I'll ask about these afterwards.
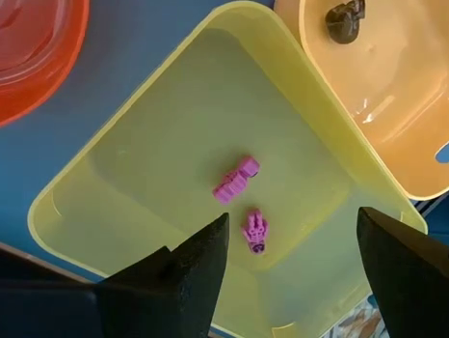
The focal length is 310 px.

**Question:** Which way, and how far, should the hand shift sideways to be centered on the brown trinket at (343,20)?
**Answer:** 37 millimetres to the right

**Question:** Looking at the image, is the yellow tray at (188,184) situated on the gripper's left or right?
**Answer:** left

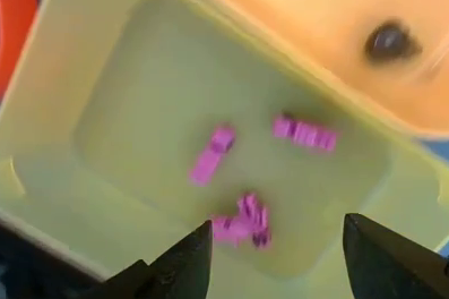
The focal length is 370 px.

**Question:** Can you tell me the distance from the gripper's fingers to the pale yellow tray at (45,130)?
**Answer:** about 144 millimetres

